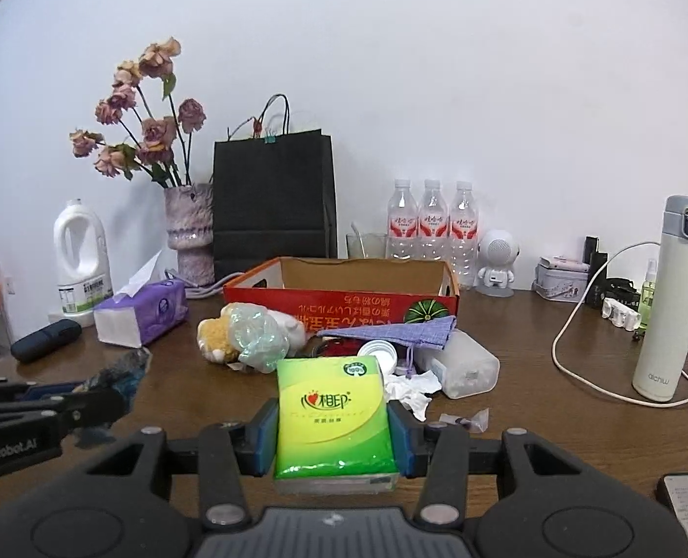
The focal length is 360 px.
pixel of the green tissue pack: 333,410
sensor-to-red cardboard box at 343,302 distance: 19 inches
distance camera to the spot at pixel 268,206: 28 inches
